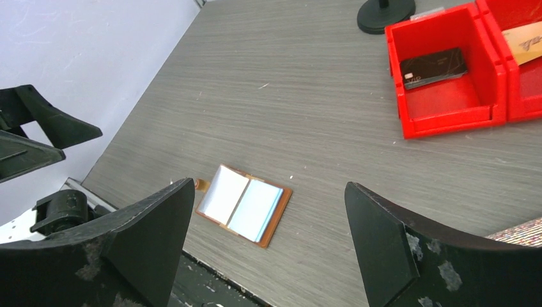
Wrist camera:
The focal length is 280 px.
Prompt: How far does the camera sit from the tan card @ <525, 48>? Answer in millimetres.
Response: Its depth is about 389 millimetres.

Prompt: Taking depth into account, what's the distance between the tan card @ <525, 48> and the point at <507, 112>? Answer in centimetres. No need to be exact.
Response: Estimated: 13 centimetres.

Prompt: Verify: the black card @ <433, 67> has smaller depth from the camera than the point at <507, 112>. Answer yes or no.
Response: no

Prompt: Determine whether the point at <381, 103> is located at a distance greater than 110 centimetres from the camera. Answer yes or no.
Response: no

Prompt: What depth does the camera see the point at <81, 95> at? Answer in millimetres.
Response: About 758 millimetres.

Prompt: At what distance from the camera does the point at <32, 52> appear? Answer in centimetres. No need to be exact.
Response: The depth is 66 centimetres.

